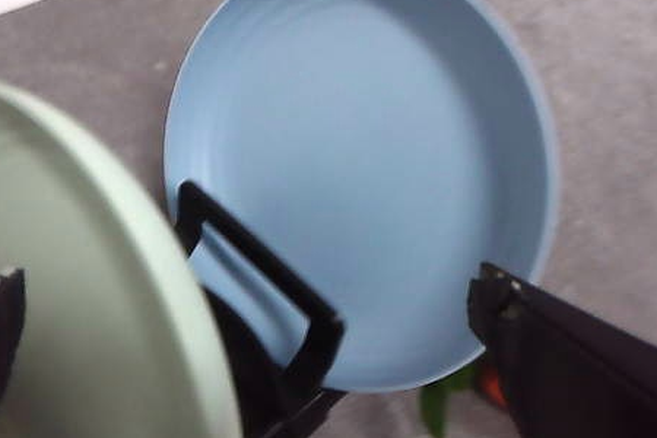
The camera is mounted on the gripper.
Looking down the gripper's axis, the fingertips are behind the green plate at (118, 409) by 5.5 cm.
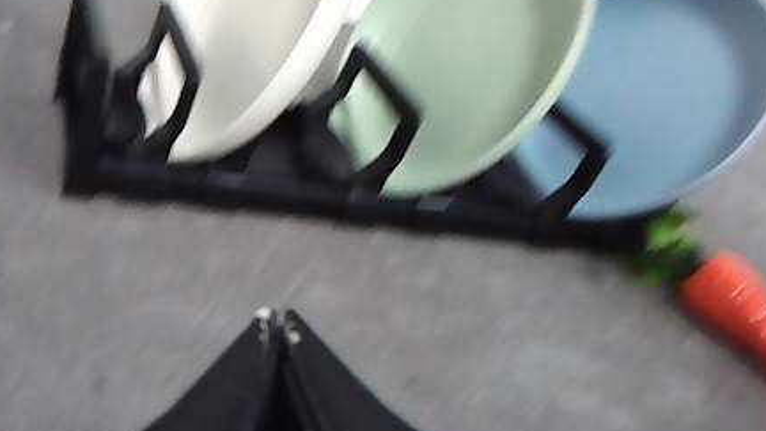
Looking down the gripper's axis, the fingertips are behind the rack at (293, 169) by 36.2 cm.
